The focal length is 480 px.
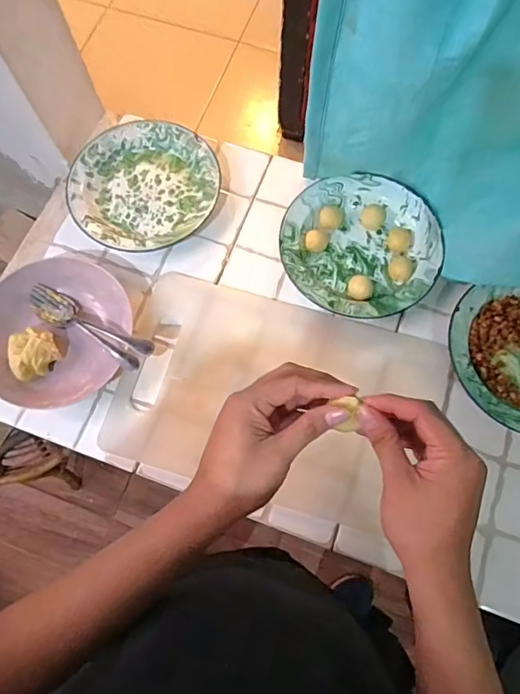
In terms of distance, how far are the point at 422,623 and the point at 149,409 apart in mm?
390

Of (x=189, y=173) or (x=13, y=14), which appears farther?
(x=189, y=173)

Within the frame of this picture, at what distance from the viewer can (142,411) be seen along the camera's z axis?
607mm

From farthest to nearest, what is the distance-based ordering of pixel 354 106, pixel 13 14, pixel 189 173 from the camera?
pixel 189 173, pixel 13 14, pixel 354 106

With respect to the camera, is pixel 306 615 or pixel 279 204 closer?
pixel 306 615

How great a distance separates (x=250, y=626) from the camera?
46.8cm

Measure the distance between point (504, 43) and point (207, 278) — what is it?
1.371 ft

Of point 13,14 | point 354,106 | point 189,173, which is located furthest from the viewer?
point 189,173

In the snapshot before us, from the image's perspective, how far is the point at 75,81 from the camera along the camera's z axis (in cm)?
67.6

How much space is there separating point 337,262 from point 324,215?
7.3 cm

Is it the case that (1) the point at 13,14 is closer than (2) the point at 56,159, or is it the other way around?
(1) the point at 13,14

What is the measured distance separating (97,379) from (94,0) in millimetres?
1977

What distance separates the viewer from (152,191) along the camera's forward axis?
0.70m

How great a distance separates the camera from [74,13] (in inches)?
75.41

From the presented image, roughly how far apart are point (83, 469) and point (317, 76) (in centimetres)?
130.0

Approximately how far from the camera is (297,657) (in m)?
0.46

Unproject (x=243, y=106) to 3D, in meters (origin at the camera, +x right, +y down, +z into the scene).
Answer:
(-0.066, -0.968, 1.935)

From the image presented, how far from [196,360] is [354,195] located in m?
0.32

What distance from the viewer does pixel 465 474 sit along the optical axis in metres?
0.33

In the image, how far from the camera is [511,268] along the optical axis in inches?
20.96

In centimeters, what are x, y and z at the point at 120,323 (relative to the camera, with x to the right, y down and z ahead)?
(-17.6, -3.0, 60.5)

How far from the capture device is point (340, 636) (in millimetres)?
463

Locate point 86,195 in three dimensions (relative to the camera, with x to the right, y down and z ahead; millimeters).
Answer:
(-248, -218, 689)
